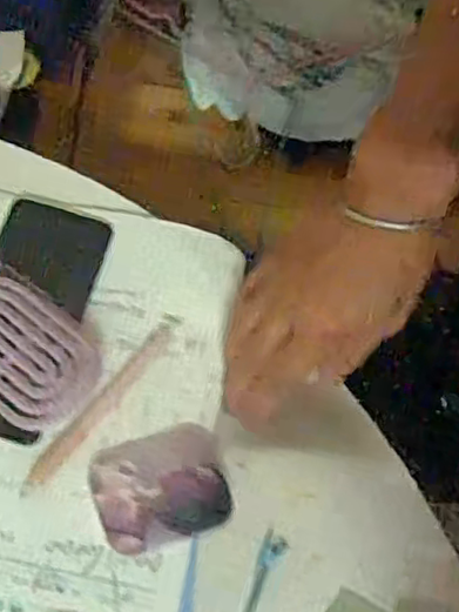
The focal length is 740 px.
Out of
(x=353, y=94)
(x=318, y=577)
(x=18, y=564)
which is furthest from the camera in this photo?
(x=353, y=94)

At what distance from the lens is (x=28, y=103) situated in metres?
0.870

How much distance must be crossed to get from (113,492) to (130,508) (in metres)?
0.014

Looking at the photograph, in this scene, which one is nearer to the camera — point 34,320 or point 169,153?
point 34,320

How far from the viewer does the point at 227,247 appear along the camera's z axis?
0.513 meters

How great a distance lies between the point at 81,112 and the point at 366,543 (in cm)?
62.8

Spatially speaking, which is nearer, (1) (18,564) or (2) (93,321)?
(1) (18,564)

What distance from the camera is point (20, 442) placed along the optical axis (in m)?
0.442

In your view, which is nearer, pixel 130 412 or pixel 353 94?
pixel 130 412

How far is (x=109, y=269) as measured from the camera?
0.491 m

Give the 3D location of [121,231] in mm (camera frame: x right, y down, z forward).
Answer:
(-75, -50, 501)

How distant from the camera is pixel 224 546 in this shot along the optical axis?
45.5 cm

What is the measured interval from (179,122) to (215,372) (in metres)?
0.516

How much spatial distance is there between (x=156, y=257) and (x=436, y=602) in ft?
0.919

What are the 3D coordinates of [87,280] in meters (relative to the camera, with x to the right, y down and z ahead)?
(-0.096, -0.017, 0.484)

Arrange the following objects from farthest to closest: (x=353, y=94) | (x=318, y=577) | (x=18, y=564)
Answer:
(x=353, y=94), (x=318, y=577), (x=18, y=564)

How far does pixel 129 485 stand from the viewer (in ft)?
1.430

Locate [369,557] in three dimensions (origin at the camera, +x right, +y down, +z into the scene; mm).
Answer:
(86, 160, 473)

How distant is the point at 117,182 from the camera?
925 millimetres

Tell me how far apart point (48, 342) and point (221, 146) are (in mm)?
524

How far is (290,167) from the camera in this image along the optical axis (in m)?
0.908

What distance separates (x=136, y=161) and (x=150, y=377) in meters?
0.506

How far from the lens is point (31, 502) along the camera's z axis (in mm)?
434
